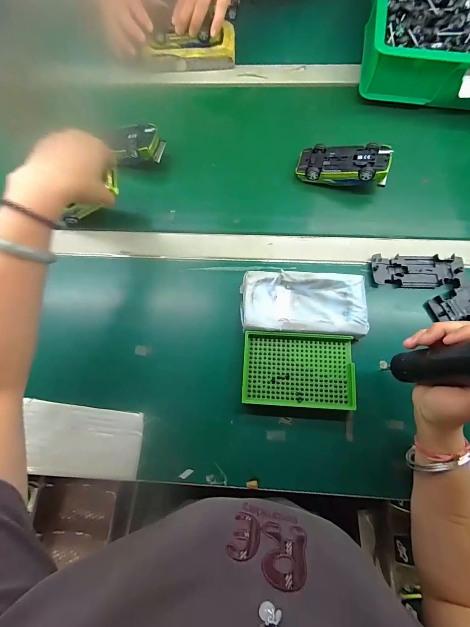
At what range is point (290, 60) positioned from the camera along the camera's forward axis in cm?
51.7

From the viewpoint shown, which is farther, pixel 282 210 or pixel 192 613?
pixel 282 210

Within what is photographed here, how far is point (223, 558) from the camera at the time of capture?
229 mm

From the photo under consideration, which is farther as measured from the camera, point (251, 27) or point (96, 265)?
point (251, 27)

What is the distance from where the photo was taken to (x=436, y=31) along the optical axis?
0.46 metres

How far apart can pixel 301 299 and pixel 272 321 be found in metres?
0.06

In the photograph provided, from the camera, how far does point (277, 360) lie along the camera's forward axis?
37.1cm

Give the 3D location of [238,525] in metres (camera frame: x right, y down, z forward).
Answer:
(0.003, 0.184, 0.248)

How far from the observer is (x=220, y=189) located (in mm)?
492

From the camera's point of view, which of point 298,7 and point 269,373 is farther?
point 298,7

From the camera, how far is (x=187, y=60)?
50.0 cm

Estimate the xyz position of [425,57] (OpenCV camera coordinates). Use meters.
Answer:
(0.282, -0.379, 0.422)

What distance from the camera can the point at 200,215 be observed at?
499 mm

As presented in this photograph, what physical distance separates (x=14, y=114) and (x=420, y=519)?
1.00 meters

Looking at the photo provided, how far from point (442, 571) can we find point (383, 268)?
0.35 meters

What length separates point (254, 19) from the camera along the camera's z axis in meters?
0.54

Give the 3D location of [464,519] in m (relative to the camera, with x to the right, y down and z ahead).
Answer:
(0.229, 0.205, 0.284)

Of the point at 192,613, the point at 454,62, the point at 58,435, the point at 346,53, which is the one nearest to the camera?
the point at 192,613

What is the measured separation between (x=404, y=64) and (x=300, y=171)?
219 mm

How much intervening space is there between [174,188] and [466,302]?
46.6 cm

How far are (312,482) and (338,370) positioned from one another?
0.15m

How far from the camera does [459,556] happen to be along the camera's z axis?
28.3cm

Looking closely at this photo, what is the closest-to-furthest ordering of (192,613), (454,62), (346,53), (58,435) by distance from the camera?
(192,613)
(58,435)
(454,62)
(346,53)
